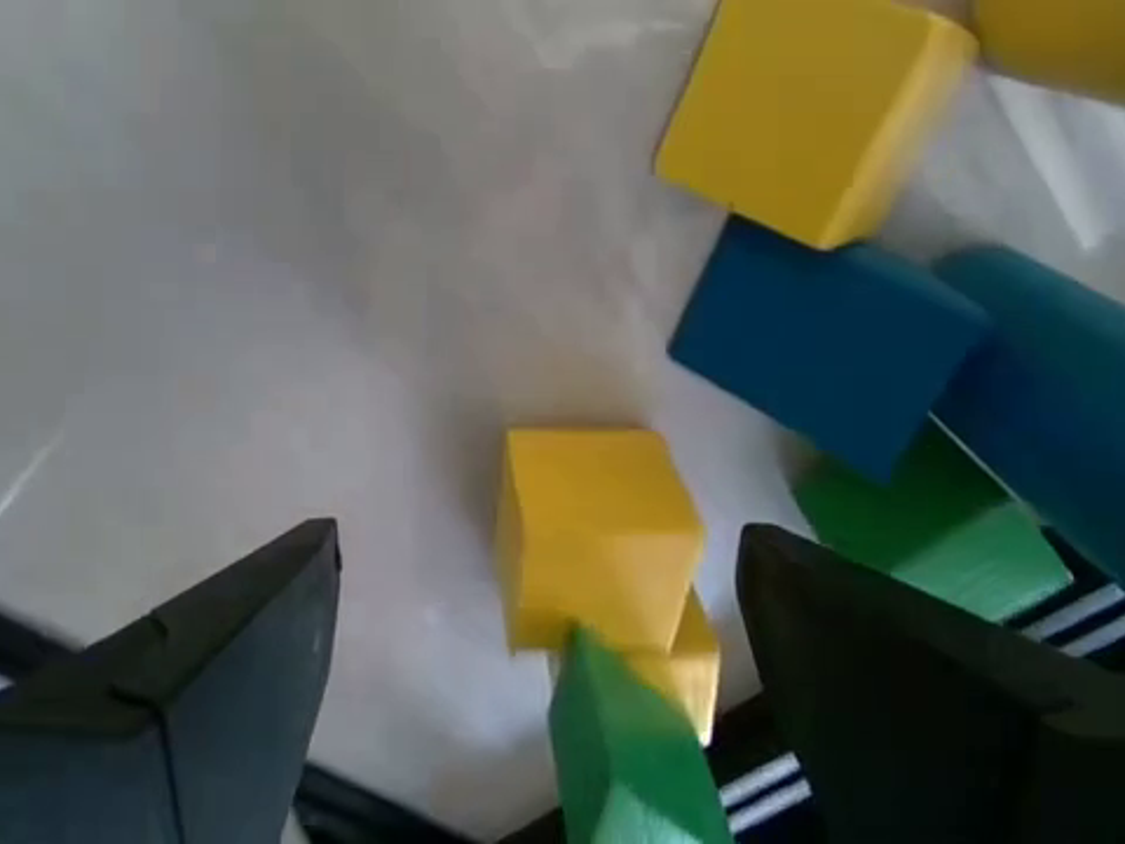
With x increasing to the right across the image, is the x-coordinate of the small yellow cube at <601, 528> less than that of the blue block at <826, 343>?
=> yes
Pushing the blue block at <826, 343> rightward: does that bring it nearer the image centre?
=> no
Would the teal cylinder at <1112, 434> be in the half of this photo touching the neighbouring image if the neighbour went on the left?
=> no
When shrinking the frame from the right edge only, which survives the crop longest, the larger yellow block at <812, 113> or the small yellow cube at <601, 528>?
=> the small yellow cube
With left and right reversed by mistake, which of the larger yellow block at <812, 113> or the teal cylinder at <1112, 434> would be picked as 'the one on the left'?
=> the teal cylinder
